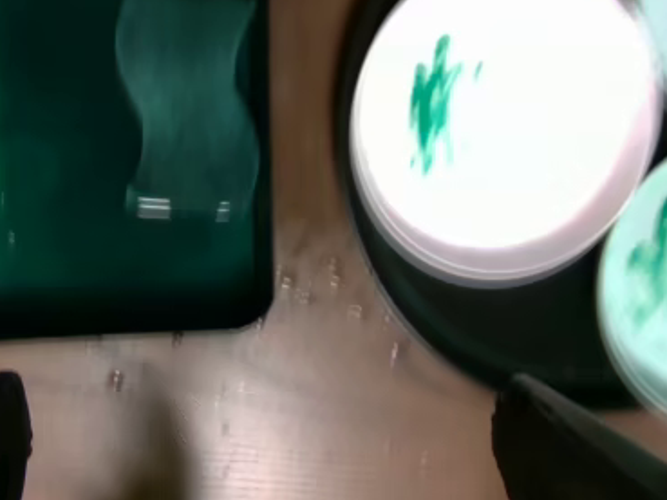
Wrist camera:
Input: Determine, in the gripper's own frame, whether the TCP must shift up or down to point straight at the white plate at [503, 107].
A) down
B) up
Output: A
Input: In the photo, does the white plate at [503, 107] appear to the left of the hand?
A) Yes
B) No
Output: B
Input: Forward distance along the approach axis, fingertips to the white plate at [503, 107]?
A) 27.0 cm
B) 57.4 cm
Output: A
